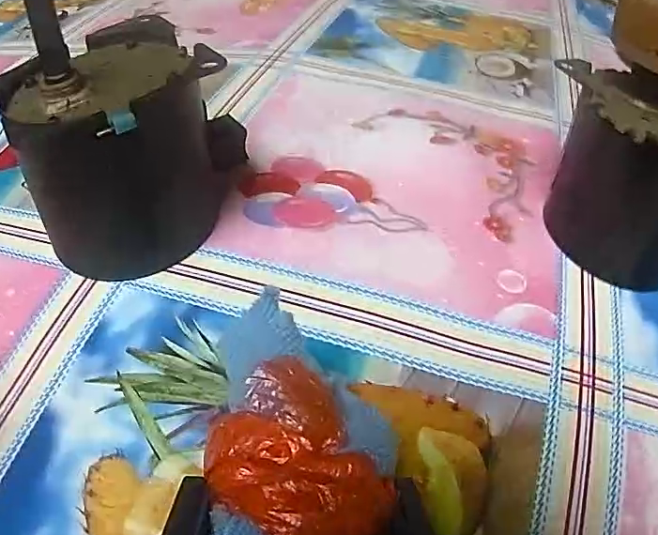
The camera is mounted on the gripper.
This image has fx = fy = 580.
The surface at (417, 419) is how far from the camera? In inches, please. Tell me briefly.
Depth: 5.6 in.

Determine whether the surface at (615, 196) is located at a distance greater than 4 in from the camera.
yep

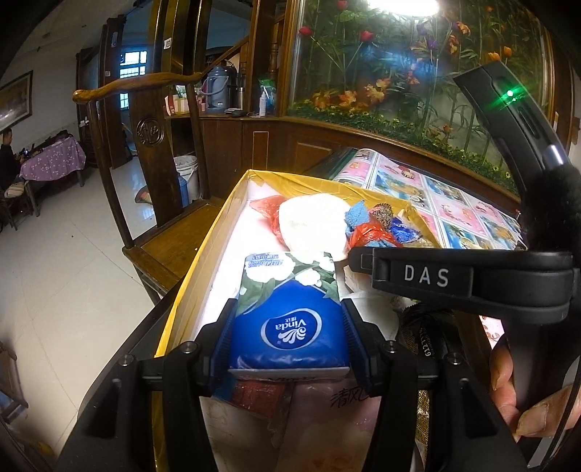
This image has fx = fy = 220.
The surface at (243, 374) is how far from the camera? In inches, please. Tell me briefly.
Depth: 3.4 in.

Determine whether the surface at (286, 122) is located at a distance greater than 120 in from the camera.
nope

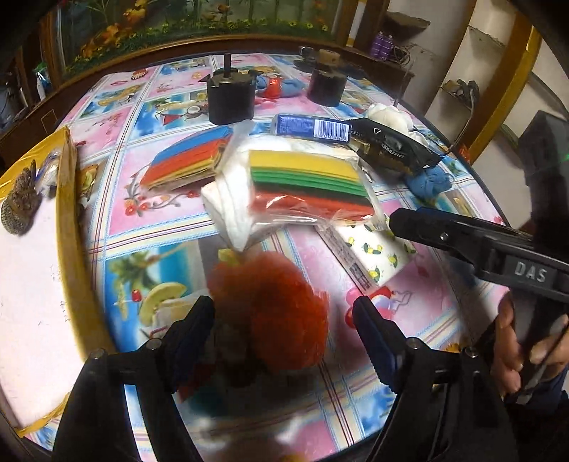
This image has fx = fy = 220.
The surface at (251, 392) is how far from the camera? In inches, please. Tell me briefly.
Depth: 4.2 in.

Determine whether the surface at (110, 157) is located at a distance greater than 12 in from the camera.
nope

